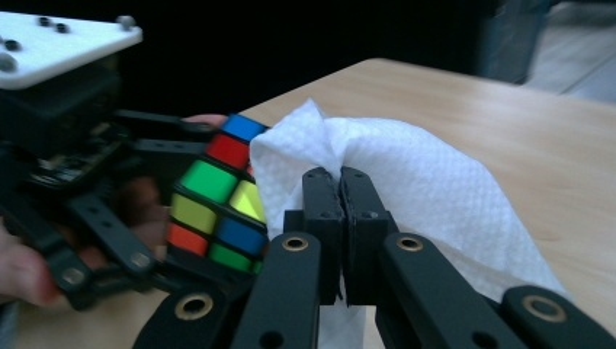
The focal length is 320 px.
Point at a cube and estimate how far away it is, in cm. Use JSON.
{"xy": [215, 197], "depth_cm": 13.2}
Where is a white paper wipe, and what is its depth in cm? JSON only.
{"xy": [429, 189], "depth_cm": 11.9}
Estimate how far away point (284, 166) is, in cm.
10.6
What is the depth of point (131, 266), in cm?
12.2
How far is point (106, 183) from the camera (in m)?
0.147
